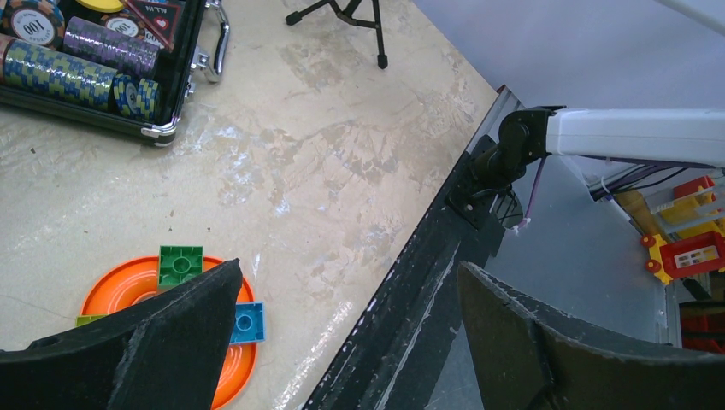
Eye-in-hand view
1. Quick one: lateral offset from the jaws to the orange toy at [124, 286]?
The side offset from the fingertips to the orange toy at [124, 286] works out to 0.183 m left.
2. How far off is the black case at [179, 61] from the hand's fingertips?
The distance from the fingertips to the black case is 0.325 m.
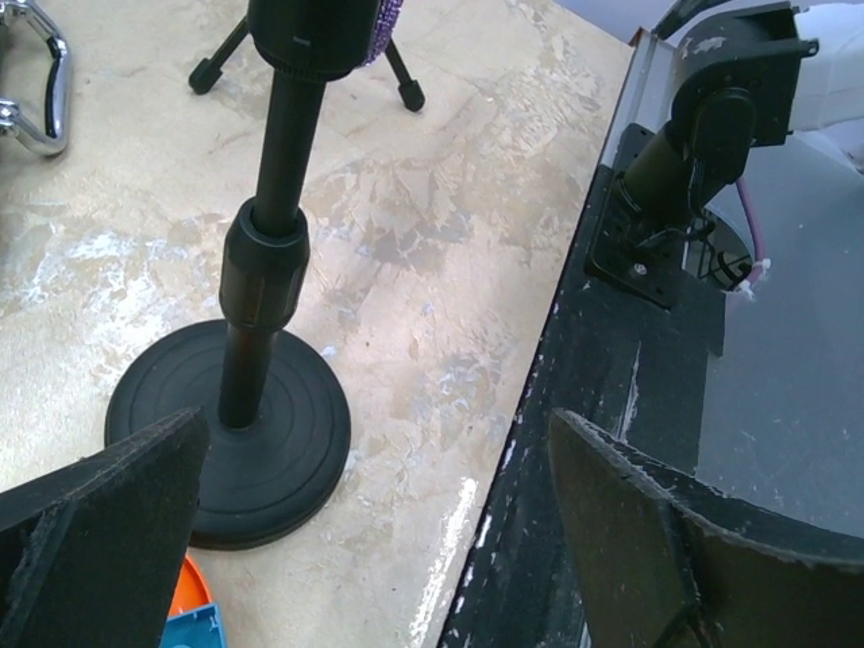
3. Quick one: lateral offset from the jaws to the short round-based microphone stand at [234, 367]?
The side offset from the fingertips to the short round-based microphone stand at [234, 367] works out to 0.055 m left.
4. How far off is the tripod stand at [207, 74] from the hand's fingertips?
The distance from the fingertips to the tripod stand at [207, 74] is 0.320 m.
